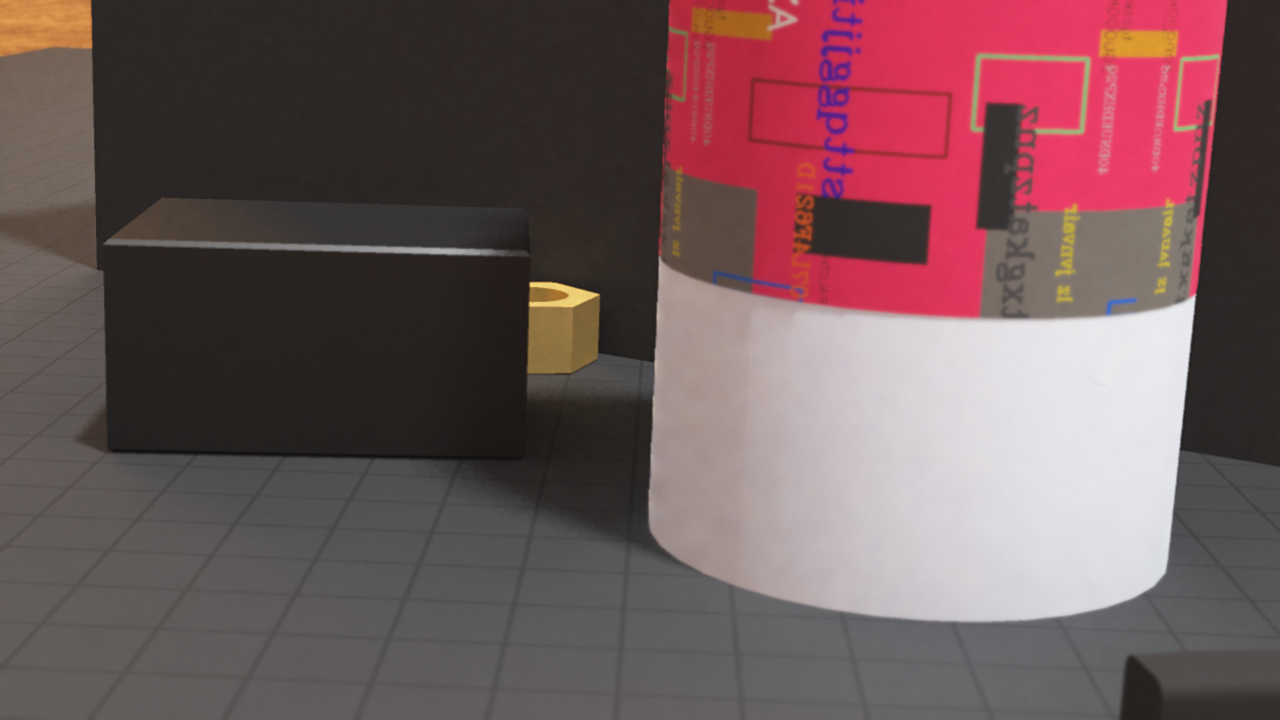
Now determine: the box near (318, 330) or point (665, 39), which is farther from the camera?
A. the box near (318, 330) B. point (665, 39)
B
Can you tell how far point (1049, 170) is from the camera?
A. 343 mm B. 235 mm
B
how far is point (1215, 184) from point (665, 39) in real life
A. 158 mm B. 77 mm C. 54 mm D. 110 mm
D
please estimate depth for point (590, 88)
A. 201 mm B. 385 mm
B
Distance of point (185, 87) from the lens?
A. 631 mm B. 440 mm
B
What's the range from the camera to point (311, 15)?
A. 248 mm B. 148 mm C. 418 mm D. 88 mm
C
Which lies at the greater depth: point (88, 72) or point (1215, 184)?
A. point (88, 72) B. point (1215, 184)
A
